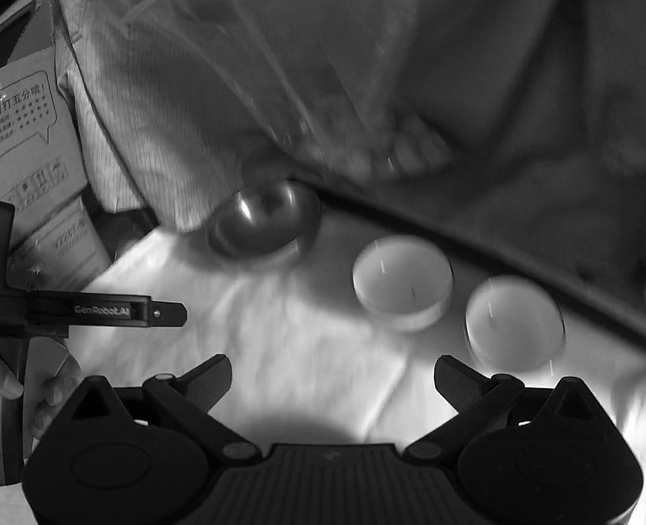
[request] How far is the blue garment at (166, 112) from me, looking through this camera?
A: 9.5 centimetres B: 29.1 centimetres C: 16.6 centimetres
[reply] B
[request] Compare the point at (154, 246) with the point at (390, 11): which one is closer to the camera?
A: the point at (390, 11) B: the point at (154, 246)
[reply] A
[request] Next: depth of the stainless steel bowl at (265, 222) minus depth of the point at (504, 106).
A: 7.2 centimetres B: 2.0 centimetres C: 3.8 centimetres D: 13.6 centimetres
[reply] D
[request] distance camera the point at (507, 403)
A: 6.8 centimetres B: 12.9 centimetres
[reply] A
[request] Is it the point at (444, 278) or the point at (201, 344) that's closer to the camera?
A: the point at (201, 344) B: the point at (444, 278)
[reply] B
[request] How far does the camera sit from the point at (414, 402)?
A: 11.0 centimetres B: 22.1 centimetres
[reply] B
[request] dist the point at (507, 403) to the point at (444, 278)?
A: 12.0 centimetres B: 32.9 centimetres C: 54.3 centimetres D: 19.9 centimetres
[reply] D
